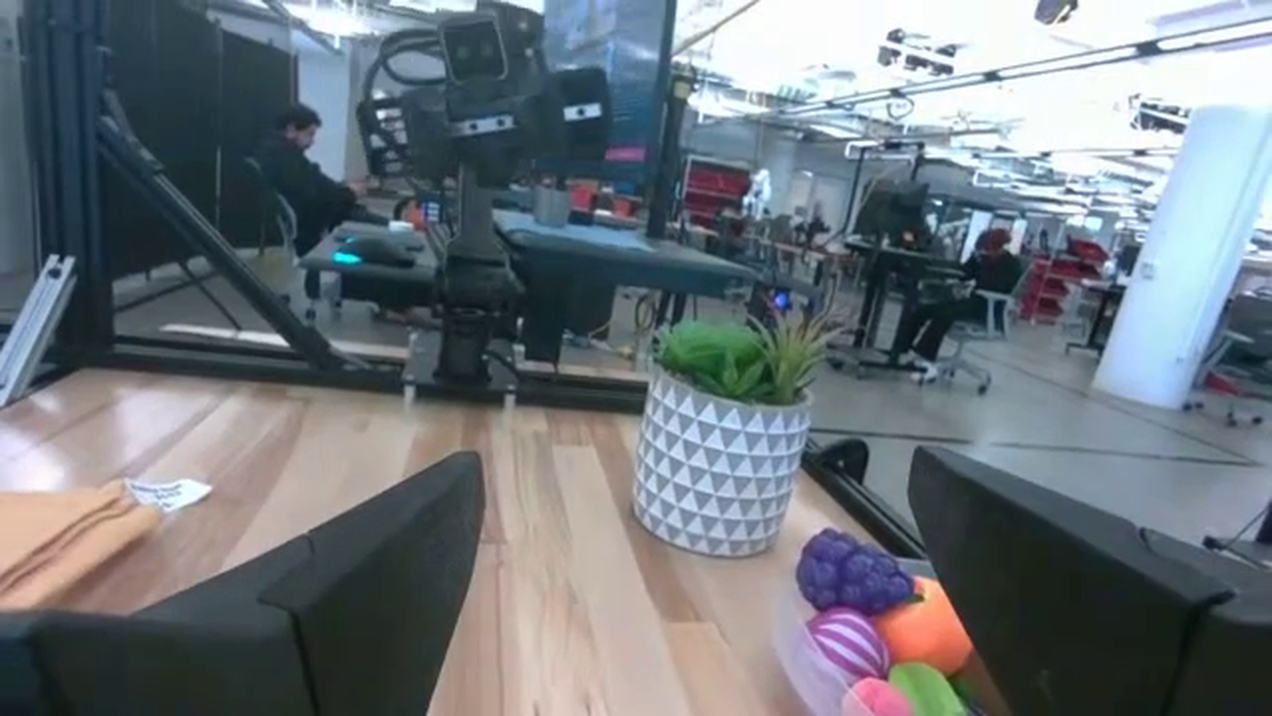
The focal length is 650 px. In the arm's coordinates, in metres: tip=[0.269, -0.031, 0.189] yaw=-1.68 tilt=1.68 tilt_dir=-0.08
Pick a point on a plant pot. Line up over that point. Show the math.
Plant pot: pixel (722, 446)
Going straight down, the gripper lands: below the picture
Offset right in the picture ≈ 0.075 m
Offset up in the picture ≈ 0.335 m
Picture right, in the arm's axes = (cos(yaw), sin(yaw)) = (cos(-1.68), sin(-1.68)) = (-0.109, -0.994)
Picture up, in the arm's axes = (-sin(yaw), cos(yaw)) = (0.994, -0.109)
Move = offset right × picture right + offset up × picture up = 0.075 × (-0.109, -0.994) + 0.335 × (0.994, -0.109) = (0.325, -0.111) m
Goal = tip + move = (0.269, -0.031) + (0.325, -0.111) = (0.594, -0.142) m
Length of the move = √(0.325² + (-0.111)²) = 0.343 m
Lined up before moving (within 0.02 m)? 0.343 ≥ 0.02, so no
